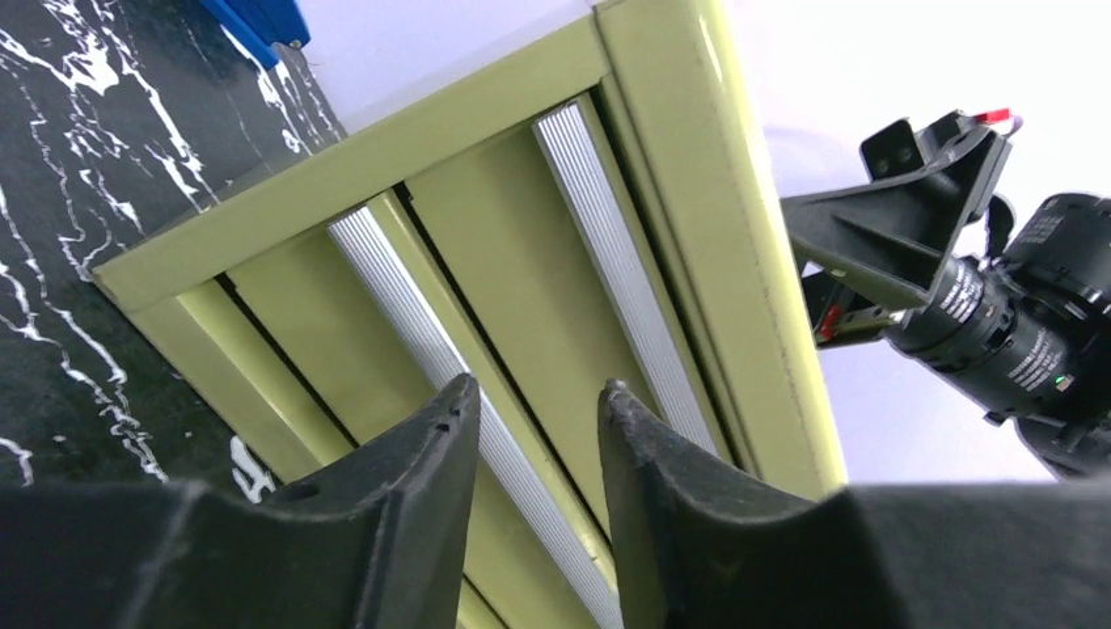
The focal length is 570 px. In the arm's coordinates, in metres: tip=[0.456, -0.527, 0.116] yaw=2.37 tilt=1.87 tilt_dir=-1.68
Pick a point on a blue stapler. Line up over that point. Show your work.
Blue stapler: pixel (256, 32)
Spot straight below the gripper: (228, 535)
Error right in the picture ≈ -0.206 m, ignoring height (the point only appears right of the landing spot because of the viewpoint)
Error up in the picture ≈ 0.193 m
Picture right, in the arm's axes = (cos(yaw), sin(yaw)) = (cos(2.37), sin(2.37)) = (-0.717, 0.697)
Picture up, in the arm's axes = (-sin(yaw), cos(yaw)) = (-0.697, -0.717)
Move = error right · picture right + error up · picture up = -0.206 · (-0.717, 0.697) + 0.193 · (-0.697, -0.717) = (0.013, -0.282) m
Goal = tip + move = (0.456, -0.527) + (0.013, -0.282) = (0.469, -0.809) m
Length of the move = √(0.013² + (-0.282)²) = 0.282 m
Lined up to begin with (within 0.02 m)? 0.282 ≥ 0.02, so no
